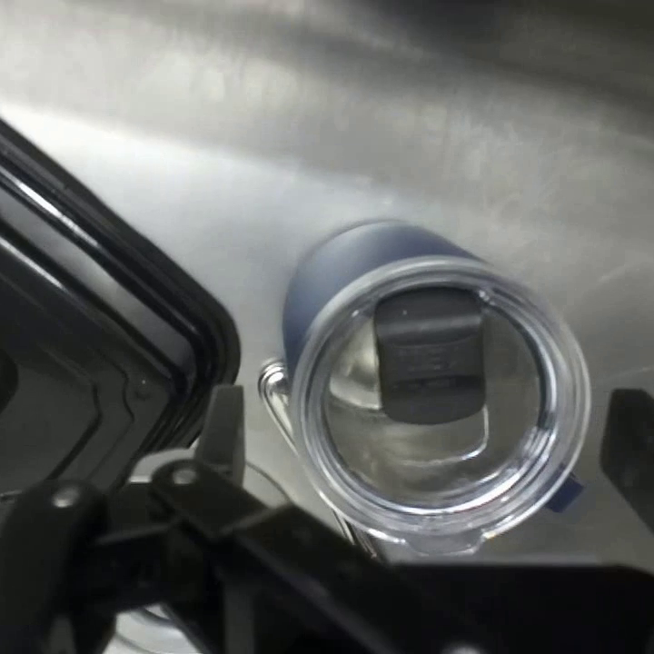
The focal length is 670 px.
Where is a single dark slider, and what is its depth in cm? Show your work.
Location: (431, 353)
Endpoints: (426, 287), (438, 425)
Size in pixels = √((438 − 426)² + (425 − 287)²) = 139 px
True size ≈ 4.3 cm
Depth = focal length × true size ÷ size in pixels = 670 × 4.3 ÷ 139 = 20.7 cm
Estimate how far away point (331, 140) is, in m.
0.276
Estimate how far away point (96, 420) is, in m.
0.250
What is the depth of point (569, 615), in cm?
8.6
